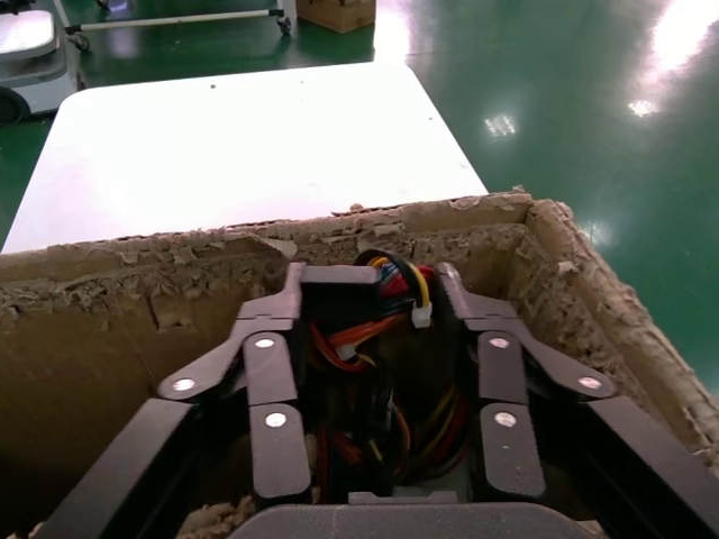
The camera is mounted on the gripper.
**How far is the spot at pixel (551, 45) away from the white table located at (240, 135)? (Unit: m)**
2.37 metres.

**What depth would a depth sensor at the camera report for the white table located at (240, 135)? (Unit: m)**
0.69 metres.

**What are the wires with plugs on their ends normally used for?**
They carry electrical power or signals between parts of a device.

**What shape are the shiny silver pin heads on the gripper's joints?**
Round

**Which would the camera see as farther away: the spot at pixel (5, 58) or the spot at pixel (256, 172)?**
The spot at pixel (5, 58).

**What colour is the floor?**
Green

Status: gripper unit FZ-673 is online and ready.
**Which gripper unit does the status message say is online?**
FZ-673

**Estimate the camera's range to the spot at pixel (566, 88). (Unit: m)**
2.24 metres.

